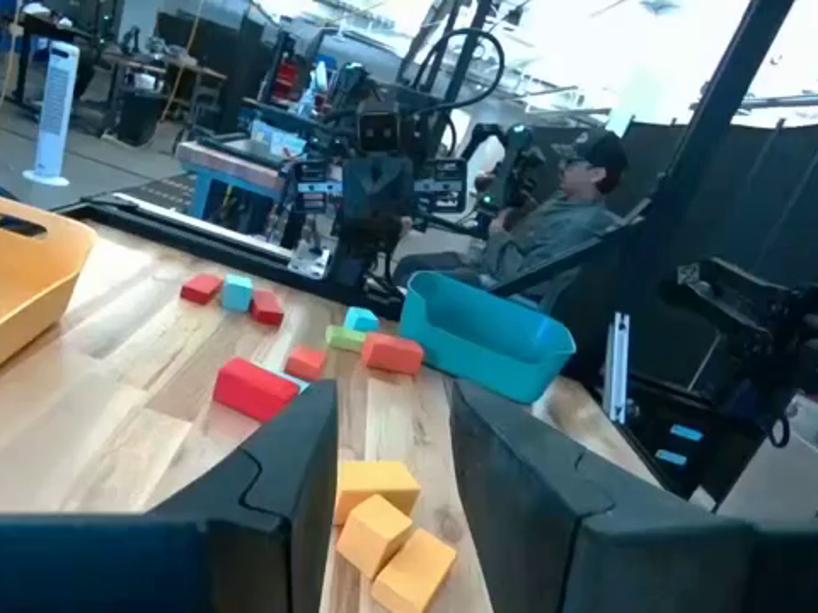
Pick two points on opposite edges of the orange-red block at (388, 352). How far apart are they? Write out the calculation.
Physical size ≈ 6.7 cm
Edge pixels: (362, 347), (422, 359)
Size in pixels = √((422 − 362)² + (359 − 347)²) = 61 px
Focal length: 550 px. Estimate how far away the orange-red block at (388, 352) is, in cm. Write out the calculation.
Depth = focal length × physical size / size in pixels = 550 × 6.7 / 61 = 60.4 cm
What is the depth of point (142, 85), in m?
4.720
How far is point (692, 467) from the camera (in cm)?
79.8
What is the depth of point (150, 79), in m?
4.691
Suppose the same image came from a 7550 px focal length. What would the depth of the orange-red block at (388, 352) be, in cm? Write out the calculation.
Depth = focal length × physical size / size in pixels = 7550 × 6.7 / 61 = 829.3 cm
